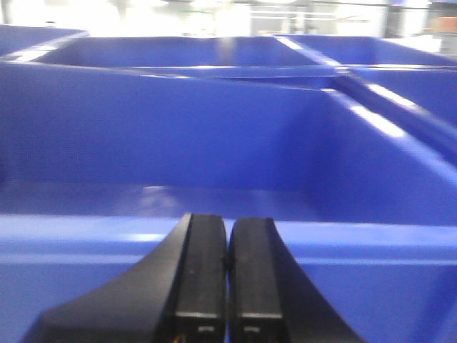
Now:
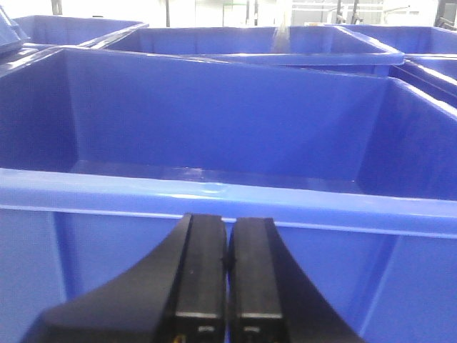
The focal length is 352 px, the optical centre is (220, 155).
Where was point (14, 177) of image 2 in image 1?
out of view
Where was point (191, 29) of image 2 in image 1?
[136, 39]
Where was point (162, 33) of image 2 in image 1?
[104, 42]
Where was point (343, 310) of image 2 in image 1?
hidden
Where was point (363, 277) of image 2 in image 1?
hidden
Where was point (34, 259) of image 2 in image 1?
out of view
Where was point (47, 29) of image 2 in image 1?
out of view
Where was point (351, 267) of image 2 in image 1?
hidden
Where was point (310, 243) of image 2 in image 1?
hidden
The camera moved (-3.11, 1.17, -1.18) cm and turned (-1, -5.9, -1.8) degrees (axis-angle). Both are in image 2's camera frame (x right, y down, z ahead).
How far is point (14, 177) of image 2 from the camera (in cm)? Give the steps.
Same point in image 1: out of view, so can't triangulate
Estimated depth ≈ 19.0 cm
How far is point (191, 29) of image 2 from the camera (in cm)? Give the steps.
Same point in image 1: (136, 39)
Lens distortion: small
Without the rotation = (136, 39) rotated by (1, 5.9, 1.8) degrees = (177, 32)
Parallax in x = 177 − 191 = -14 px
Pixels from centre = 177 − 220 = -43 px
Depth = (focal length × move right − pixels from centre × move ahead) / parallax = (352 × (-3.11) − (-43) × (-1.18)) / (-14) = (-1094.72 − 50.74) / (-14) = -1145.46 / (-14) = 81.8 cm
